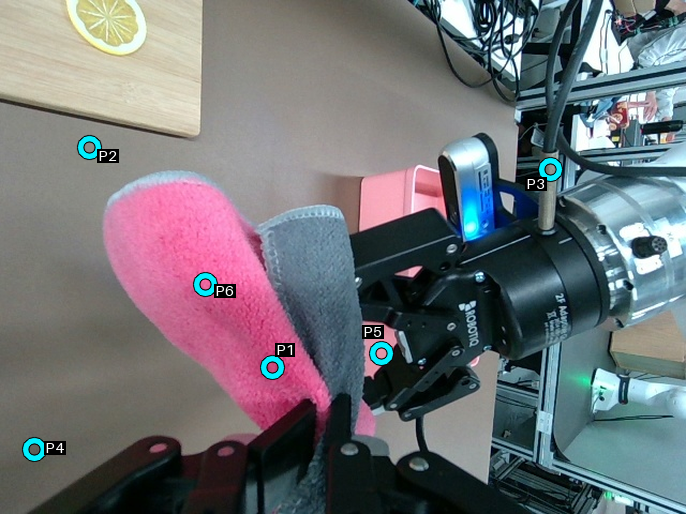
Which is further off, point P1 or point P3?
Point P3.
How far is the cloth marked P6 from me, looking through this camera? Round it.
~14 cm.
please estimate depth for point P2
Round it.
~36 cm.
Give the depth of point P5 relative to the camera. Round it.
~61 cm.
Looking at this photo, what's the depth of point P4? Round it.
~34 cm.
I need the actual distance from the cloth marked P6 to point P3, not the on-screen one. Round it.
~18 cm.
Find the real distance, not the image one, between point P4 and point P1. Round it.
~33 cm.
